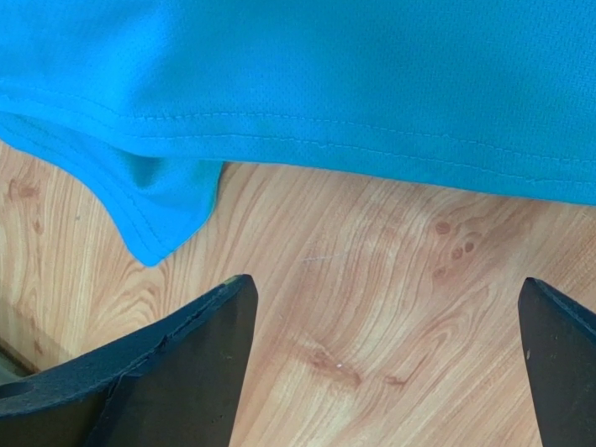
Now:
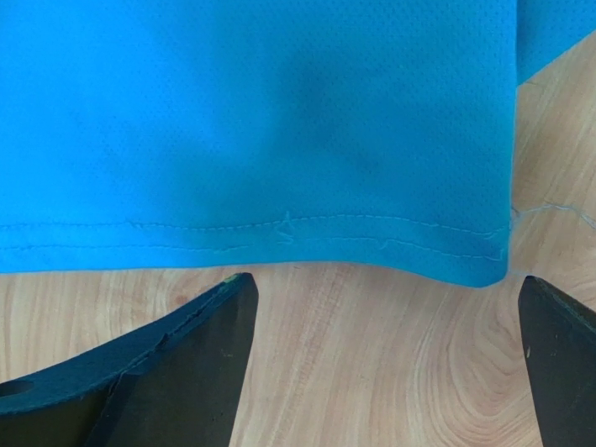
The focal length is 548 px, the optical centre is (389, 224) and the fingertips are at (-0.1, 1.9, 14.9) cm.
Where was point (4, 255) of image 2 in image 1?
[300, 146]
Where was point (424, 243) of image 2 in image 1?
out of view
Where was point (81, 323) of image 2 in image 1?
[323, 230]
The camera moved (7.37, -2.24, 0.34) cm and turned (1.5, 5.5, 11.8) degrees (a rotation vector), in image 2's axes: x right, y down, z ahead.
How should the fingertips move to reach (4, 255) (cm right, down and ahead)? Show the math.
Match in image 1: (300, 146)
Lens distortion: small
Without the rotation = (300, 146) rotated by (-1.5, -5.5, -11.8) degrees = (233, 185)
Parallax in x = 233 − 4 = 229 px
Pixels from centre = 233 − 389 = -156 px
Depth = (focal length × move right − pixels from centre × move ahead) / parallax = (548 × 7.37 − (-156) × 0.34) / 229 = (4038.76 − (-53.04)) / 229 = 4091.8 / 229 = 17.9 cm
Right of the camera ≈ -12.8 cm
Down from the camera ≈ 1.0 cm
Offset = (right, down, depth) − fingertips = (-12.8, 1.0, 17.9) − (-0.1, 1.9, 14.9) = (-12.7, -0.9, 3.0) cm
Would closing now pinch that exact spot? no
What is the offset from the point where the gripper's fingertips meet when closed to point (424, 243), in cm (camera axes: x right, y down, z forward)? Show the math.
Match in image 1: out of view, so can't triangulate
Depth by eye ≈ 14.3 cm
Right of the camera = (x − centre x) × depth / focal length = (424 − 389) × 14.3 / 548 = 0.9 cm
Down from the camera = (y − centre y) × depth / focal length = (243 − 224) × 14.3 / 548 = 0.5 cm
Offset = (right, down, depth) − fingertips = (0.9, 0.5, 14.3) − (-0.1, 1.9, 14.9) = (1.0, -1.4, -0.6) cm
Would closing now pinch that exact spot? maybe
